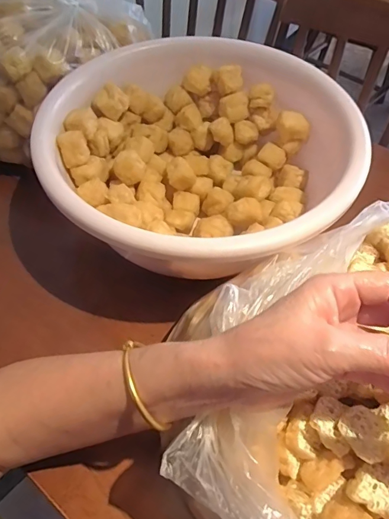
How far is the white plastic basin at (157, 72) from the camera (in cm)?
47.5
